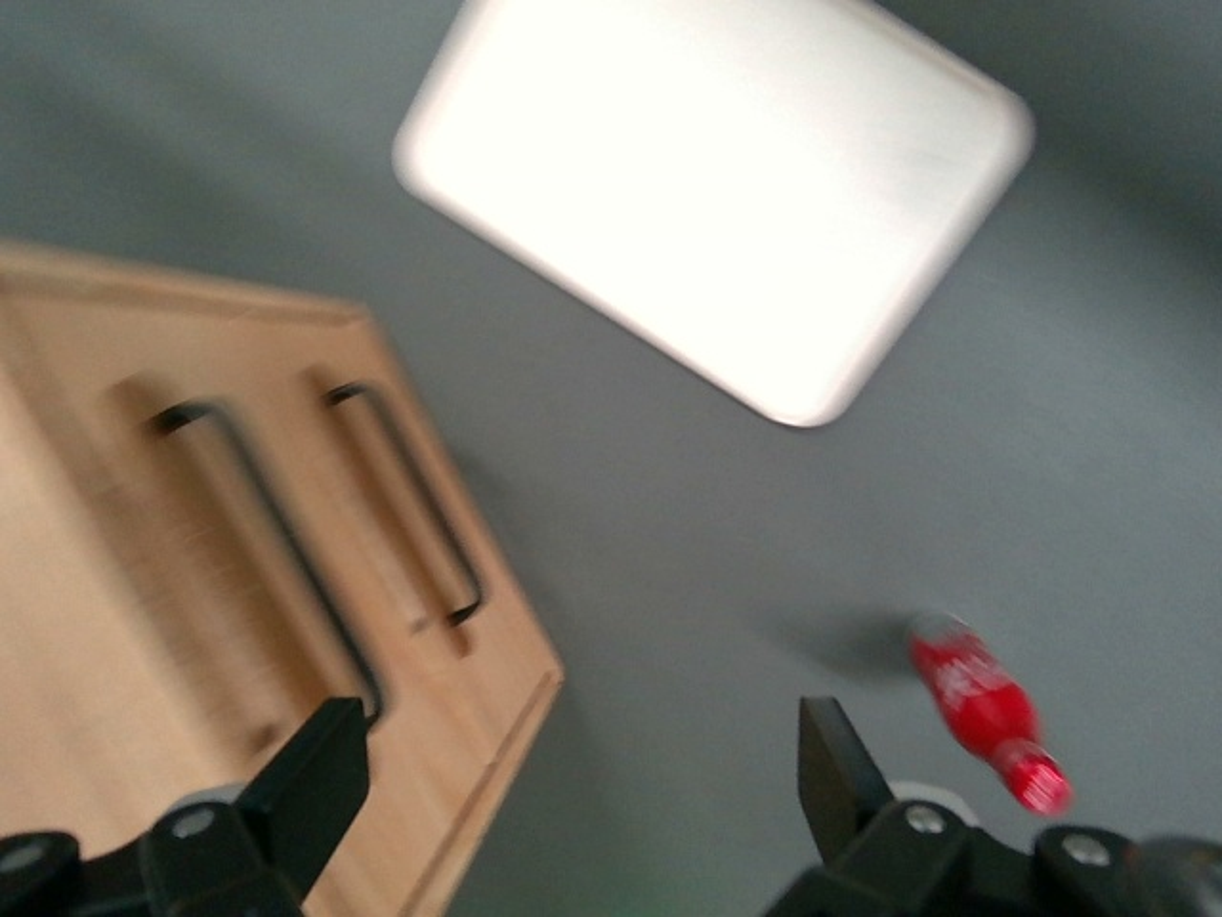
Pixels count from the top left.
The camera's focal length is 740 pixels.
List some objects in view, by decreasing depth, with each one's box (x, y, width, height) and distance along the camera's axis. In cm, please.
white rectangular tray: [393, 0, 638, 426]; 53.1 cm
red soda bottle: [909, 613, 164, 203]; 44.6 cm
wooden cabinet: [0, 245, 561, 670]; 34.2 cm

